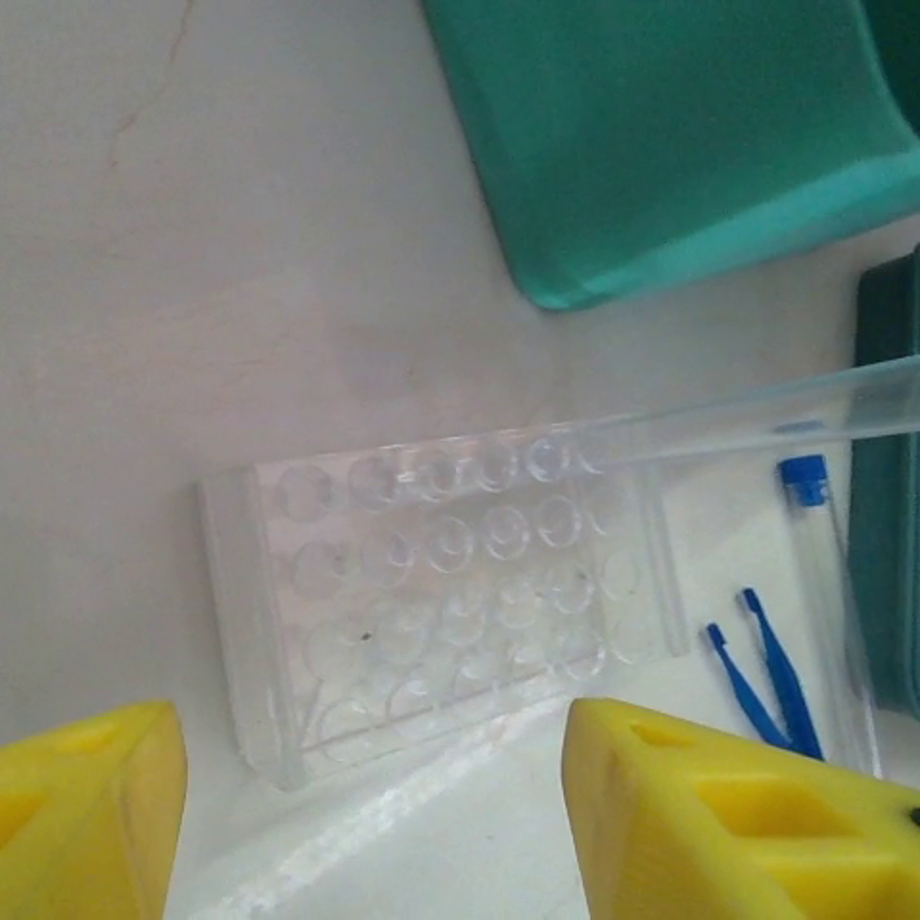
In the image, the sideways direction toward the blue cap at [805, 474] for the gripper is right.
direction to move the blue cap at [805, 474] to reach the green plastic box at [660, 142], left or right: left
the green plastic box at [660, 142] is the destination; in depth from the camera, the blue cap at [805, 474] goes closer
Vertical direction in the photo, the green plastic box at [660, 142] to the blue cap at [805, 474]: down.
